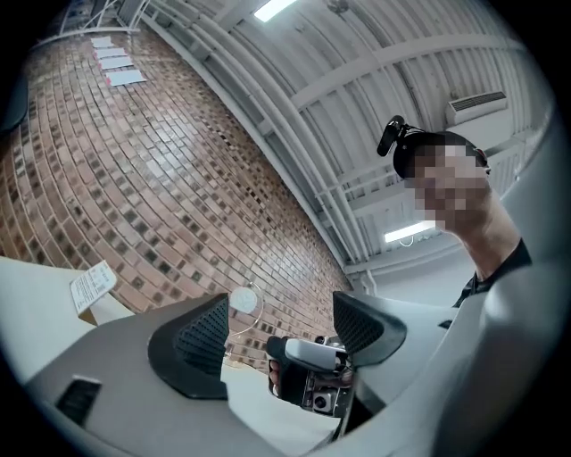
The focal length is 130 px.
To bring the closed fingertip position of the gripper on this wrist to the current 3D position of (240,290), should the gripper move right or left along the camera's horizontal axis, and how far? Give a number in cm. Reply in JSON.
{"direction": "left", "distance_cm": 21.0}

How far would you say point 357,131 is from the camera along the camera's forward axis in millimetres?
1475

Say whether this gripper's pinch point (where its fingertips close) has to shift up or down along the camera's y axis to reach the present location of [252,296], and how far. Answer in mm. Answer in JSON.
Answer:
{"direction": "down", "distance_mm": 293}

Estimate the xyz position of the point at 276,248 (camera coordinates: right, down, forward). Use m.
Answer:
(-0.050, 0.197, 1.111)

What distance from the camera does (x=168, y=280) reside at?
0.460 metres

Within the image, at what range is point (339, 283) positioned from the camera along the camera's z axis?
2.172 m

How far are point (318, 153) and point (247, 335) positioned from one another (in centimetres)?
179.0

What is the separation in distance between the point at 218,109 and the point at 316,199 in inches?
77.28

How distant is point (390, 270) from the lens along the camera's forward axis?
7.851 feet

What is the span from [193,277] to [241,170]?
2.883 feet

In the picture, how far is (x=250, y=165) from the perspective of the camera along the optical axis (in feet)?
3.841

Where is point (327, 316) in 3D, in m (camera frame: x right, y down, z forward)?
(0.592, 1.183, 1.493)

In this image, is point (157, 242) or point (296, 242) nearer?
point (157, 242)

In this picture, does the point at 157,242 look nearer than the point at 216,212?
Yes

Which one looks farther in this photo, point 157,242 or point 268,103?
point 268,103

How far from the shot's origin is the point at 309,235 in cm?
170.7

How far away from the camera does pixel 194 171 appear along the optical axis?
71.4 cm

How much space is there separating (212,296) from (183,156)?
941 mm

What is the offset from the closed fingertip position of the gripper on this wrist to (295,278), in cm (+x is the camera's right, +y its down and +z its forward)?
(11.9, 44.8, 108.4)

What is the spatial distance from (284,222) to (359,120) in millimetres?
1700

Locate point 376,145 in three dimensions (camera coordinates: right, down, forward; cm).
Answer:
(133.8, -113.1, 149.8)

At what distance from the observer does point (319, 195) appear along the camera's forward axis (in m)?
1.759

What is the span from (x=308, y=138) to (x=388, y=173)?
1156 mm

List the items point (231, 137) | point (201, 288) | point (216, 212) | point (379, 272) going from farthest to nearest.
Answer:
point (379, 272) → point (231, 137) → point (216, 212) → point (201, 288)

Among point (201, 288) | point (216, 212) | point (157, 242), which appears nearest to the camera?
point (157, 242)

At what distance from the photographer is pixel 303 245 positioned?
1515 millimetres

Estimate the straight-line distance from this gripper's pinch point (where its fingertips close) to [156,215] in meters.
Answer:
0.715
